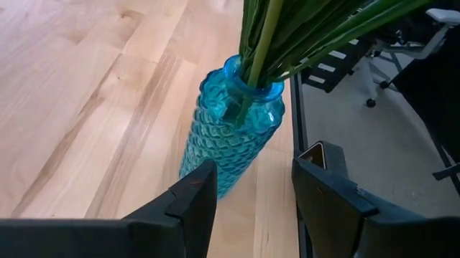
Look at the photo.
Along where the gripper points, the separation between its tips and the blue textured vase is 3 cm.
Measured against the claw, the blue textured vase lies left.
